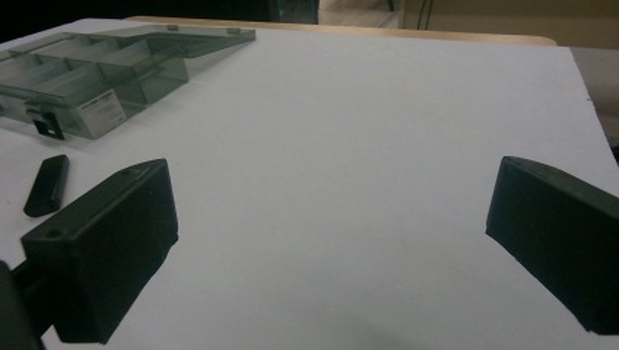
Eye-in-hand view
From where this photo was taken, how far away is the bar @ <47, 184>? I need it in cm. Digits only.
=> 21.5
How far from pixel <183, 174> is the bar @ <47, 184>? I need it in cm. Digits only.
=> 9.1
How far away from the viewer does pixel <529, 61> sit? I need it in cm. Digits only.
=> 31.2
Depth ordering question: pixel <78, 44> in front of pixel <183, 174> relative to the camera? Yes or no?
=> No.
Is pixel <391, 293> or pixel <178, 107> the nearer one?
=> pixel <391, 293>
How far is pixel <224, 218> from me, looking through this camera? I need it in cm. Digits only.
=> 18.7
